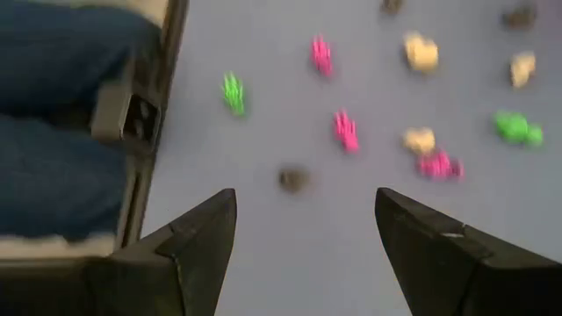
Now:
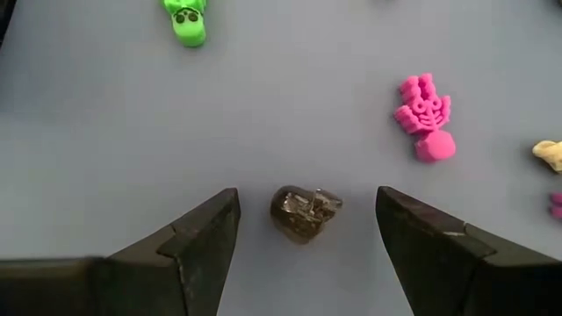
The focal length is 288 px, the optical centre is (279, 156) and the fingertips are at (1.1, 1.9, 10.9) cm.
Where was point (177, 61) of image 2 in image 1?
[234, 124]
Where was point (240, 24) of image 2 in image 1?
[259, 103]
